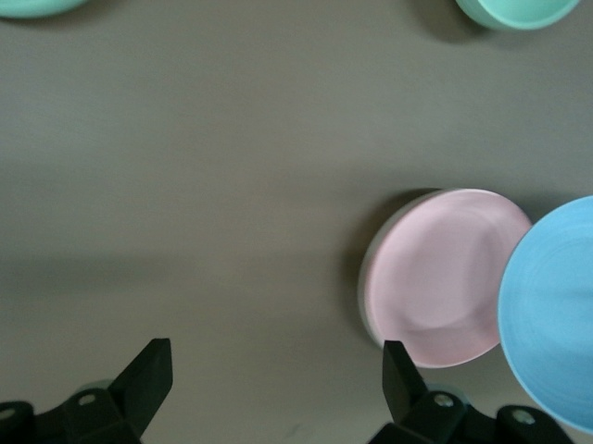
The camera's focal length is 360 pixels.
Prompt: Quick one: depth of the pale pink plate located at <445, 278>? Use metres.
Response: around 0.383 metres

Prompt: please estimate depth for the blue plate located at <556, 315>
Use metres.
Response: around 0.387 metres

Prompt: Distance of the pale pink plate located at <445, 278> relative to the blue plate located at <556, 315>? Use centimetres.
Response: around 13.0 centimetres

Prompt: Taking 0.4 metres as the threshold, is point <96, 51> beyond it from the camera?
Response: nope

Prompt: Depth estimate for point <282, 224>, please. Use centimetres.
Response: around 35.2 centimetres

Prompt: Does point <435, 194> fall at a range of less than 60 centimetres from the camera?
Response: yep

